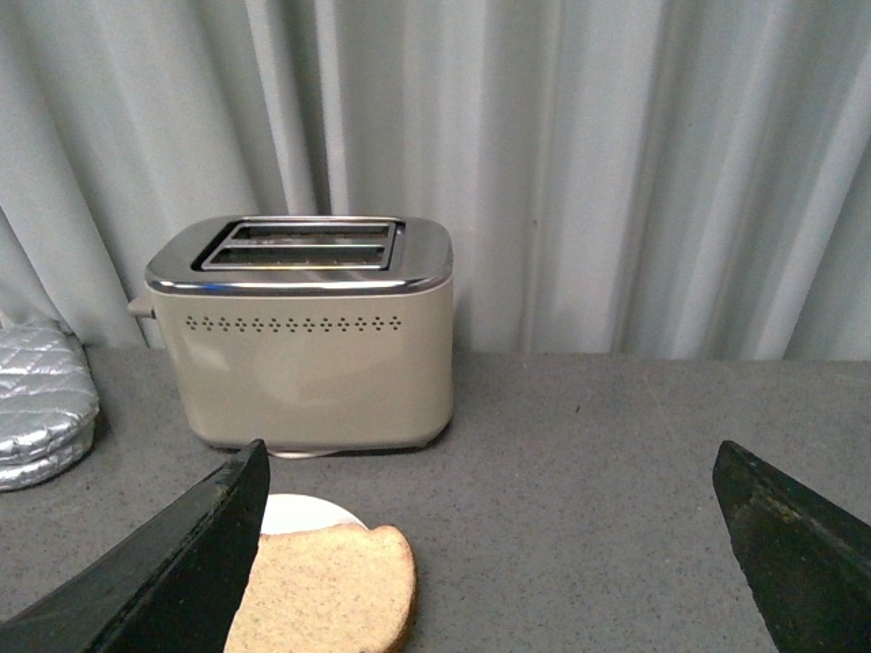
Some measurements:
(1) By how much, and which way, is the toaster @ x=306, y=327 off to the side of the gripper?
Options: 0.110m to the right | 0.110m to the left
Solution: 0.110m to the left
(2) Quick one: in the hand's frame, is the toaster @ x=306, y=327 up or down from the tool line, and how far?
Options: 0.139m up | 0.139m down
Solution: 0.139m down
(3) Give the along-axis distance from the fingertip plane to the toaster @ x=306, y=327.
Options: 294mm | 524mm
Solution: 294mm
